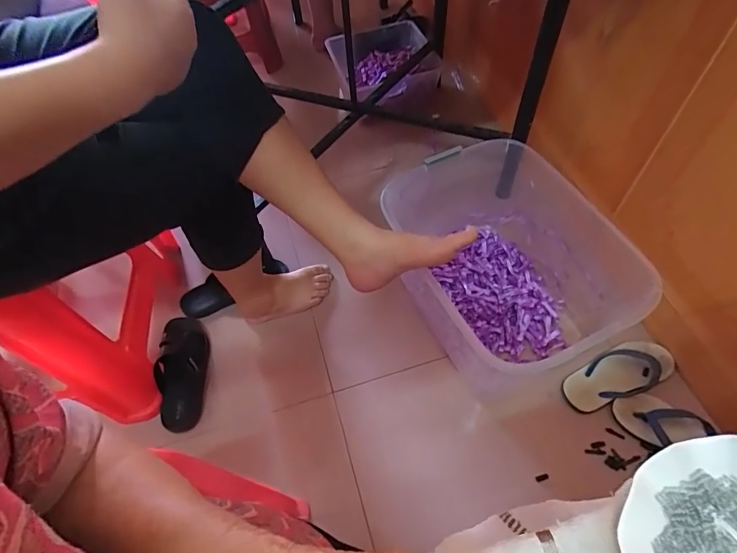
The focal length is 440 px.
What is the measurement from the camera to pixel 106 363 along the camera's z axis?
0.801 metres

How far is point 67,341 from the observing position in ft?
2.387

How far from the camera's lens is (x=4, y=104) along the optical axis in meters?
0.306

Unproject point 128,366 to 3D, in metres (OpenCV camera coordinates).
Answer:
(-0.463, 0.174, 0.843)

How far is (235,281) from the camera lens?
3.043ft

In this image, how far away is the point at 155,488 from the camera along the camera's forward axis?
31.4cm

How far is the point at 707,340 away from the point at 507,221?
18.59 inches

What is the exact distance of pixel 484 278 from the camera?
96.1cm

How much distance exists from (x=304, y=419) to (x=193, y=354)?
0.265 m

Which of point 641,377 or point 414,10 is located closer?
point 641,377

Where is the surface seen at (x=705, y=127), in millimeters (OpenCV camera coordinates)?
(508, -225, 658)

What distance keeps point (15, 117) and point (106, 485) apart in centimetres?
27.0

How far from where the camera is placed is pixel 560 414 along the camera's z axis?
84.9 centimetres

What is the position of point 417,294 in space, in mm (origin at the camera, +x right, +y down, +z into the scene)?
(113, 41, 1008)

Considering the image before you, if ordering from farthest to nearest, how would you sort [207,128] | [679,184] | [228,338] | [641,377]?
1. [228,338]
2. [641,377]
3. [679,184]
4. [207,128]

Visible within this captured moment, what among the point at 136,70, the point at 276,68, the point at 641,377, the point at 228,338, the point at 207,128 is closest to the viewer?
the point at 136,70

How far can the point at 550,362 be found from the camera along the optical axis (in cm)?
66.3

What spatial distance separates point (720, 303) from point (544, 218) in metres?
0.464

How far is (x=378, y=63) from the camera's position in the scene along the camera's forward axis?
1.266 m

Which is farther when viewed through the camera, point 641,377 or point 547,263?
point 547,263

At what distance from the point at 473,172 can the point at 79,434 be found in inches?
40.02

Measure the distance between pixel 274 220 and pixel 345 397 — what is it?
19.71 inches

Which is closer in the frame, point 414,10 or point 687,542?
point 687,542
